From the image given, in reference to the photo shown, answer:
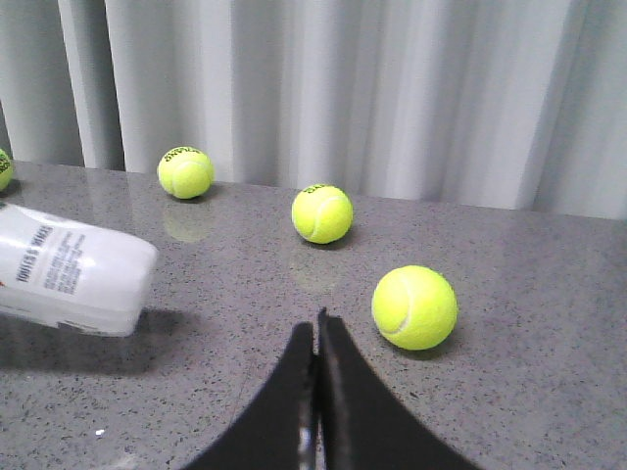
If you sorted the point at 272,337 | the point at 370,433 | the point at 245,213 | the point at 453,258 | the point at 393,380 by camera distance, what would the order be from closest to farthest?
the point at 370,433 → the point at 393,380 → the point at 272,337 → the point at 453,258 → the point at 245,213

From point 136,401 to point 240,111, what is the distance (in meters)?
0.414

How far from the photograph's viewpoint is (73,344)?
38.2cm

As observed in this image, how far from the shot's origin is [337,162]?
68.3 centimetres

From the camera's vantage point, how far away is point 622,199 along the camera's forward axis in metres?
0.643

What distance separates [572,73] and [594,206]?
0.181 m

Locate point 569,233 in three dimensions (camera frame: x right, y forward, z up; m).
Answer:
(0.323, 0.606, -0.012)

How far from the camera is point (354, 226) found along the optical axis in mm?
592

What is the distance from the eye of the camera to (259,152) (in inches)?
27.27

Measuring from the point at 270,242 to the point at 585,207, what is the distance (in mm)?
442

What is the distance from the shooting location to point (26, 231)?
307 millimetres

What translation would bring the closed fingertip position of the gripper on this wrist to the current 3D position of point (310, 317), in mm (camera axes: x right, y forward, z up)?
(-3, 308, -51)

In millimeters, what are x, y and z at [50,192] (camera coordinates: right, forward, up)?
(-340, 636, 41)

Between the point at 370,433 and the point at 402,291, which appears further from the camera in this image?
the point at 402,291

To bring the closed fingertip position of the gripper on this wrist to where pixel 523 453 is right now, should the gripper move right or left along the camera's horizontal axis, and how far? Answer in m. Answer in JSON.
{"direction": "right", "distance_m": 0.133}

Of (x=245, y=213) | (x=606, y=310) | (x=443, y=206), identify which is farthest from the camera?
(x=443, y=206)

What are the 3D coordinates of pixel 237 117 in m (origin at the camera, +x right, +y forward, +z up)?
(-0.097, 0.644, 0.141)

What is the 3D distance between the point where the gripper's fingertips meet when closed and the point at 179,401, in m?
0.254

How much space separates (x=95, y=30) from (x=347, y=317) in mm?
509

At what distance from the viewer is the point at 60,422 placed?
1.033ft

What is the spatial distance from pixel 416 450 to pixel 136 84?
26.58 inches

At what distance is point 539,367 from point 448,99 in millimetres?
369

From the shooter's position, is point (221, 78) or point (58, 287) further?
point (221, 78)

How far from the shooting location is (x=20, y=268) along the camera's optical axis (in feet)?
0.993

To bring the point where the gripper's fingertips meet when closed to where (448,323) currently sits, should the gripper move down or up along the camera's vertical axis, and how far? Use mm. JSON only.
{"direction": "down", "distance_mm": 45}

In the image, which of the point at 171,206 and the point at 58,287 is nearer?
the point at 58,287

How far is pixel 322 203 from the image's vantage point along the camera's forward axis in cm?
51.5
